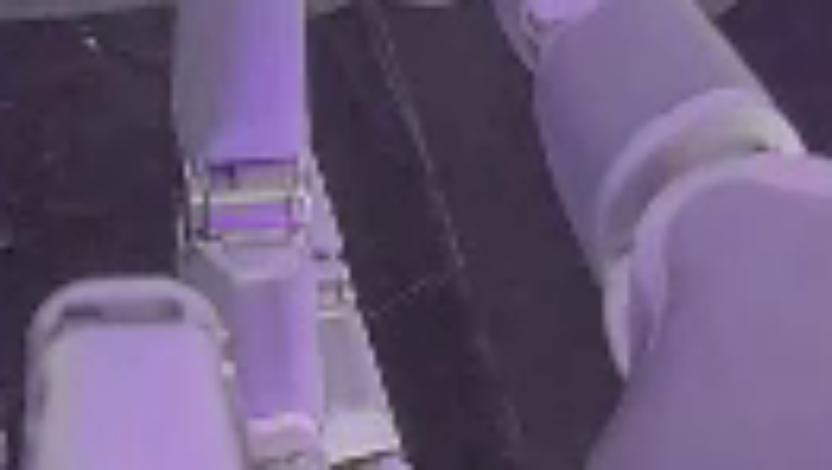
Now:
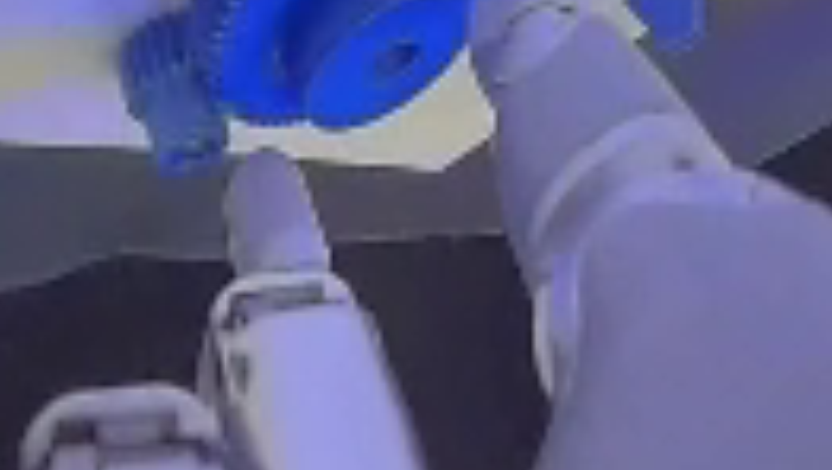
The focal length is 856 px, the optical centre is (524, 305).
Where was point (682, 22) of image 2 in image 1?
out of view
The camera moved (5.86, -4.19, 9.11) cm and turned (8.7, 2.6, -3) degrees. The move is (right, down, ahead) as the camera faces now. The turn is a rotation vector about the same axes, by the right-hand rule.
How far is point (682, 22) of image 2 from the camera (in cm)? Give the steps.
In image 1: out of view, so can't triangulate
Depth by eye ≈ 21.1 cm
